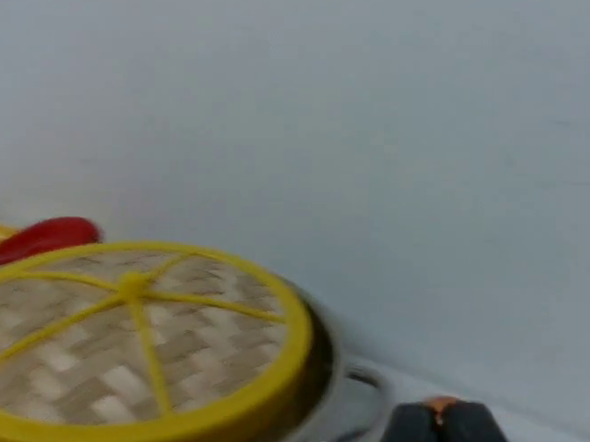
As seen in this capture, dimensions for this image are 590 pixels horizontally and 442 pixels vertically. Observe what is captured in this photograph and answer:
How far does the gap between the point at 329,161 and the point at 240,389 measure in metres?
0.215

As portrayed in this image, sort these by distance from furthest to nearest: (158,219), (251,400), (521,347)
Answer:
1. (158,219)
2. (521,347)
3. (251,400)

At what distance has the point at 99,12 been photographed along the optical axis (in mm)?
697

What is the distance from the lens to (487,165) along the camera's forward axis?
55.8 cm

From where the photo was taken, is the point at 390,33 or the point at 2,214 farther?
the point at 2,214

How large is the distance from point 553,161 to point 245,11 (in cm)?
25.5

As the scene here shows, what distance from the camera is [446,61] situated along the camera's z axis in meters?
0.550

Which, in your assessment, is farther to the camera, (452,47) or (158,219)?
(158,219)

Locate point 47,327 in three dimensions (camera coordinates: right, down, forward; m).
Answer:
(-0.145, 0.063, 0.508)

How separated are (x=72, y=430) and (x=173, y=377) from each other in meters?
0.062

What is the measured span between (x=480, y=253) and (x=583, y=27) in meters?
0.177

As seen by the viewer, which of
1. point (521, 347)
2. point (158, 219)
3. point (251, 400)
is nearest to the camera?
point (251, 400)

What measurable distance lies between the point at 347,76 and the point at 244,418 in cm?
26.1

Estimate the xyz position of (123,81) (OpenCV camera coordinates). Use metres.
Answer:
(-0.140, -0.115, 0.707)

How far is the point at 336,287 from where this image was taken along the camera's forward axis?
2.173ft

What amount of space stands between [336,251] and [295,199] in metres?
0.053

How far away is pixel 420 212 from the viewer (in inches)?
23.55

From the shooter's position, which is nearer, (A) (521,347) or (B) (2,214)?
(A) (521,347)

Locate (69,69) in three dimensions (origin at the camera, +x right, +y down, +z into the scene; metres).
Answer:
(-0.188, -0.128, 0.734)

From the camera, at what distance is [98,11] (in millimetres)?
697

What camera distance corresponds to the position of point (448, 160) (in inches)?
22.56

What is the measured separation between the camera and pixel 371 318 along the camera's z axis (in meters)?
0.655

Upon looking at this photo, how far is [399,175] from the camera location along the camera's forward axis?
598 mm
